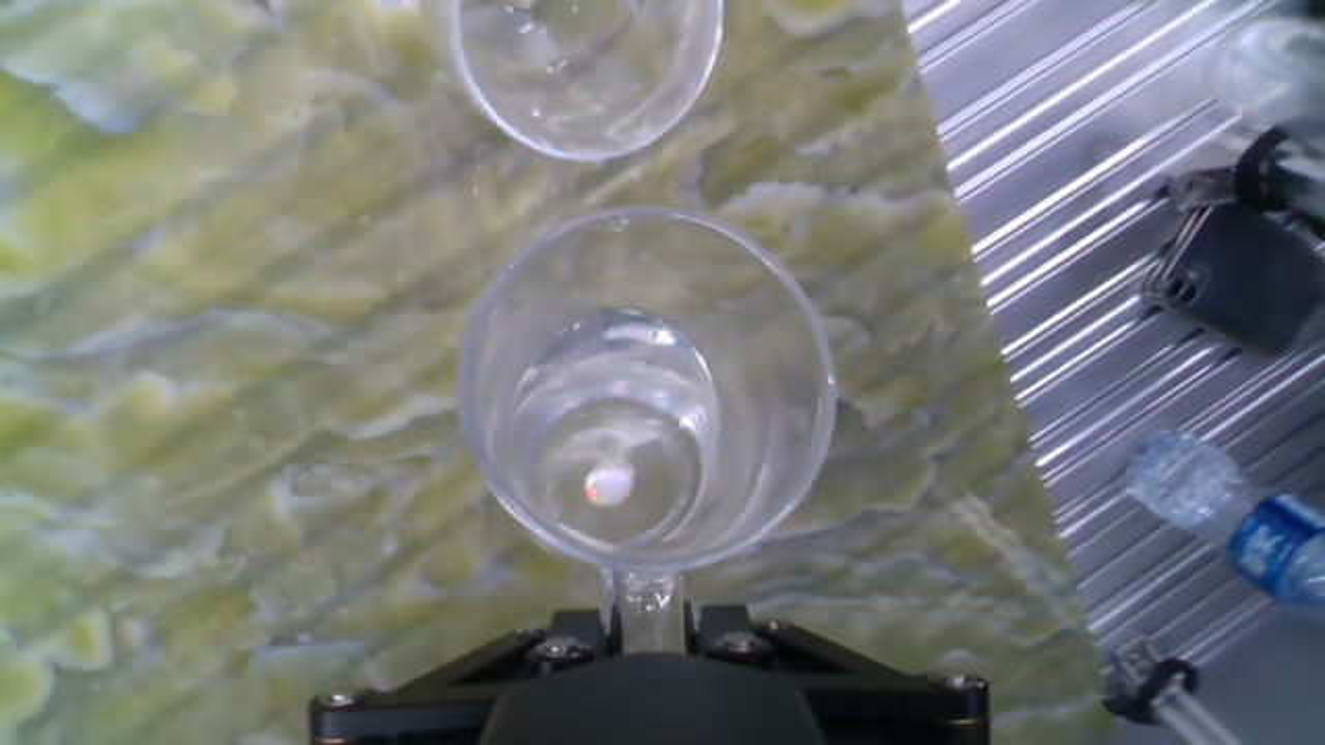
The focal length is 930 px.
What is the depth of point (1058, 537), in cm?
67.8
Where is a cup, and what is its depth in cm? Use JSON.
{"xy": [582, 71], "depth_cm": 40.6}
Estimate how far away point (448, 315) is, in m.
0.437
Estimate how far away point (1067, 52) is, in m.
0.491
